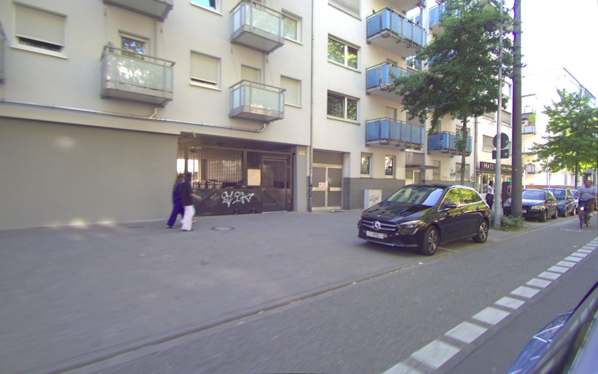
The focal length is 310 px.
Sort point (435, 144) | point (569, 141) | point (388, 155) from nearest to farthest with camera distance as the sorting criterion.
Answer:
point (388, 155), point (435, 144), point (569, 141)

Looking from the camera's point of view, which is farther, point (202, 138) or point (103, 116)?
point (202, 138)

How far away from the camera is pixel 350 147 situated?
16213 mm

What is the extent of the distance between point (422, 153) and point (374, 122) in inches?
235

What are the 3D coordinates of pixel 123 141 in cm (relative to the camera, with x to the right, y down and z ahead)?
(-548, -128, 986)

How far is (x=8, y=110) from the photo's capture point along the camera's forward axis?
805cm

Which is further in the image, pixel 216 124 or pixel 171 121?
pixel 216 124

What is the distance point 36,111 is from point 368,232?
930 centimetres

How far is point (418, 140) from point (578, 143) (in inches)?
738

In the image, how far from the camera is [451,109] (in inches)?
558

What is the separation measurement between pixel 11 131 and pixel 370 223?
9679mm

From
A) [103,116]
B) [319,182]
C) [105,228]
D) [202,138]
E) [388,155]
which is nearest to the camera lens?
[105,228]

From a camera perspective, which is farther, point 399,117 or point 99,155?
point 399,117

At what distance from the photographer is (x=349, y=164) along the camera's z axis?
53.7 ft

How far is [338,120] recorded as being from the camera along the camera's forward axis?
15649mm

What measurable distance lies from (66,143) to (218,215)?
17.1ft

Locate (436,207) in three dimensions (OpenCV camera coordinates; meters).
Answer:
(3.16, 0.52, 6.90)

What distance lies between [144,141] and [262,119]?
4.50 m

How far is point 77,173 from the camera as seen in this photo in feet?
30.0

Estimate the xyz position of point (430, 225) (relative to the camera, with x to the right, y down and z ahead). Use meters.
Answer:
(3.00, 0.90, 6.84)

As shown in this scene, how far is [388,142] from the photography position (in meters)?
16.3

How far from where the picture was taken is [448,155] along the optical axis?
2266 cm

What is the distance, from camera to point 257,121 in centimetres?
1256
